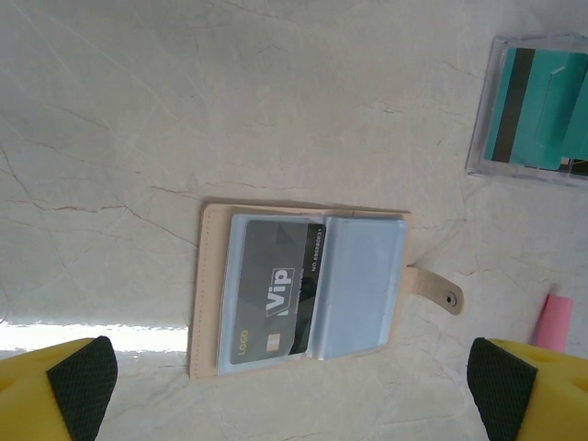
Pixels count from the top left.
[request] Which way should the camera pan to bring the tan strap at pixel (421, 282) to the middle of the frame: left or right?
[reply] right
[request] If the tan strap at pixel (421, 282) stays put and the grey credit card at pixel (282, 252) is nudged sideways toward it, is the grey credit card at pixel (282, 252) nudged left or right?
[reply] right
